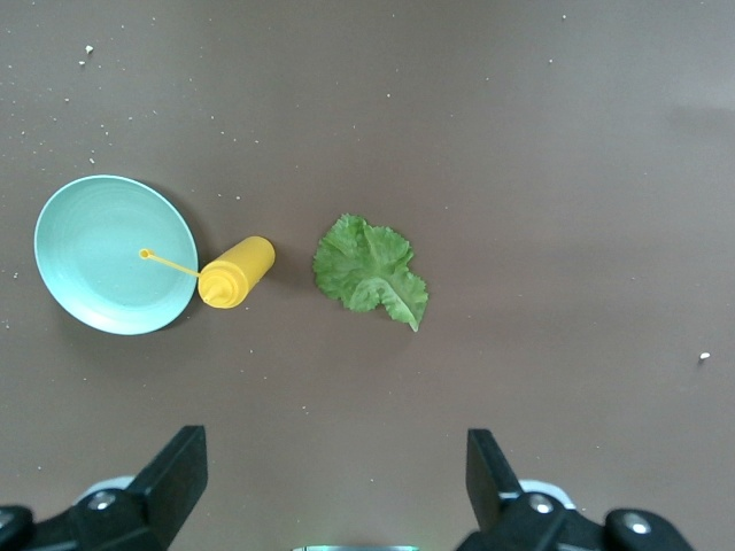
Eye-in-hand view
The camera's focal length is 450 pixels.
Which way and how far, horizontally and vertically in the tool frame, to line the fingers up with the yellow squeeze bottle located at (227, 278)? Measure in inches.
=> Shift 4.7 in to the left and 1.2 in up.
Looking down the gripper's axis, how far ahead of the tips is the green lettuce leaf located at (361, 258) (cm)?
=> About 39.6 cm, forward only.
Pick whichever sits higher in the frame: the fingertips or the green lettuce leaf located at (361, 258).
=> In the frame, the green lettuce leaf located at (361, 258) appears higher than the fingertips.
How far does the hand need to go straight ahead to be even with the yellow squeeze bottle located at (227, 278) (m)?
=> Looks like 0.256 m.
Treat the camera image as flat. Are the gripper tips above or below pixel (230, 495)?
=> The gripper tips appear above pixel (230, 495) in the camera image.
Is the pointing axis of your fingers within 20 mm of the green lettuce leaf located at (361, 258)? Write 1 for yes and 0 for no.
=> 0
